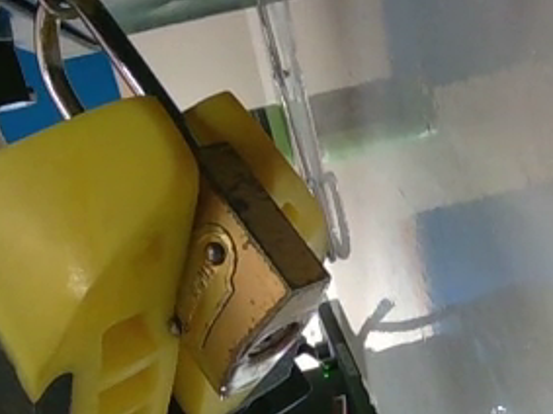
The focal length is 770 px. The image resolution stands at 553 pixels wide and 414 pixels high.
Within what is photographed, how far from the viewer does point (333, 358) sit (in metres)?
0.478

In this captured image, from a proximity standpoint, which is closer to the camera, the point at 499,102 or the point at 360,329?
the point at 499,102

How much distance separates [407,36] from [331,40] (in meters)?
0.101

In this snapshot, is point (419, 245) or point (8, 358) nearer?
point (8, 358)

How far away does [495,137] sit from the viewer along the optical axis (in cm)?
11.6

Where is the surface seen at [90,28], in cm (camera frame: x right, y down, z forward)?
(-2.8, -2.7, 12.1)

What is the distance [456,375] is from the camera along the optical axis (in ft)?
0.611

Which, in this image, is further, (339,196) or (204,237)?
(339,196)

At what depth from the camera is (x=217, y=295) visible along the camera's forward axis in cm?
10.8

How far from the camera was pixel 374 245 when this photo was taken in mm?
271

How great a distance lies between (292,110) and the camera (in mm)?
459

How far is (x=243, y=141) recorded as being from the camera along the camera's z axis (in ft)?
0.362

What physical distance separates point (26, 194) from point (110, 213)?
13mm

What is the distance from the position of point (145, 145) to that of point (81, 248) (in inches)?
0.63

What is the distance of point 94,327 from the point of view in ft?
0.347

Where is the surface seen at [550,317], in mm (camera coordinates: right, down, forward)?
(40, 16, 109)

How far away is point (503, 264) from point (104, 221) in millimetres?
65

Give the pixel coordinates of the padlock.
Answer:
(245,284)
